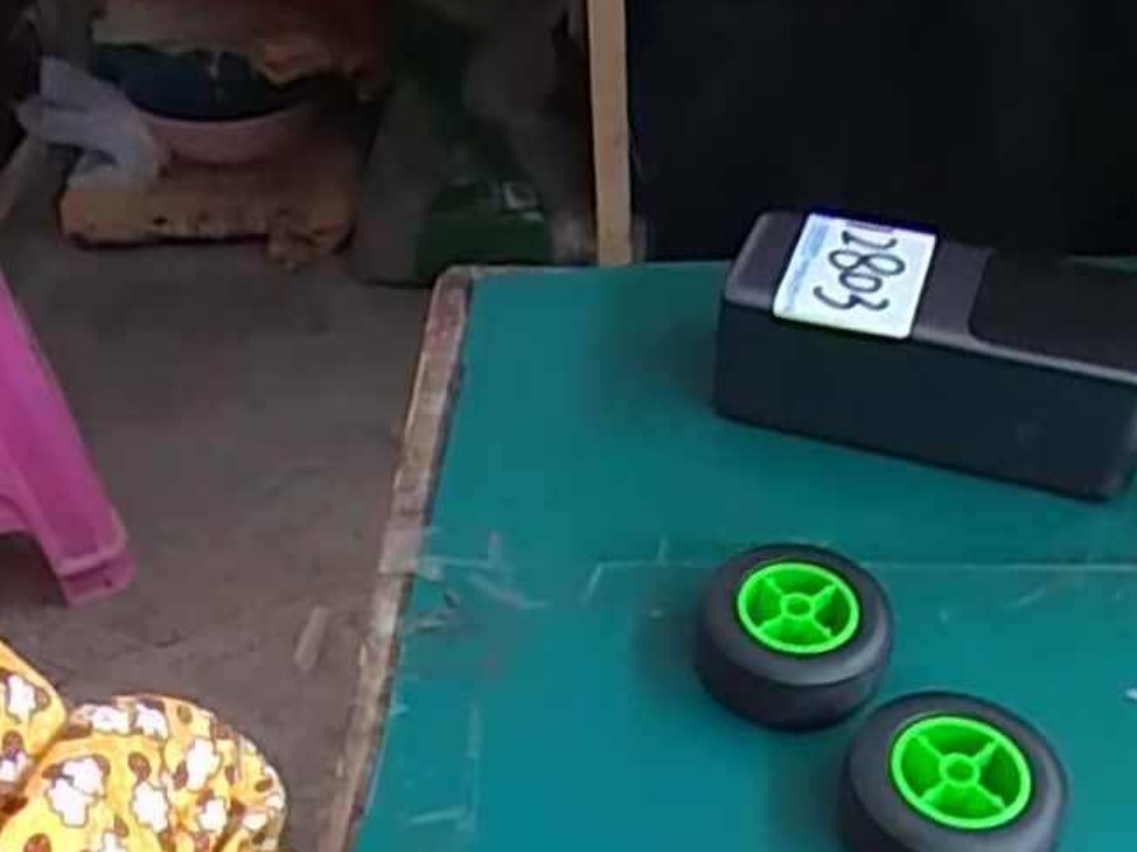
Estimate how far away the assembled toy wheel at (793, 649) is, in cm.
34.7
